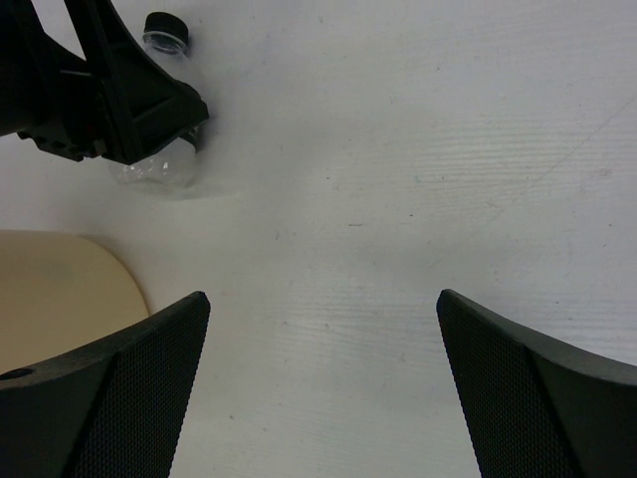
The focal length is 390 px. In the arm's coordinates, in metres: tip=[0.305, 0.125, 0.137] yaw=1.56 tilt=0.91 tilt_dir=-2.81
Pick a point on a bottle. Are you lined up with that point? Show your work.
Bottle: at (159, 171)
Spot straight below the gripper: (398, 264)
Offset right in the image ≈ -0.184 m
Offset up in the image ≈ 0.069 m
Image right, in the arm's axes = (cos(yaw), sin(yaw)) = (cos(1.56), sin(1.56)) = (0.011, 1.000)
Image up, in the arm's axes = (-sin(yaw), cos(yaw)) = (-1.000, 0.011)
Move = offset right × image right + offset up × image up = -0.184 × (0.011, 1.000) + 0.069 × (-1.000, 0.011) = (-0.071, -0.183) m
New position = tip + move = (0.305, 0.125) + (-0.071, -0.183) = (0.234, -0.058) m
Length of the move = √((-0.071)² + (-0.183)²) = 0.196 m
Lined up (within 0.02 m)? 0.196 ≥ 0.02, so no
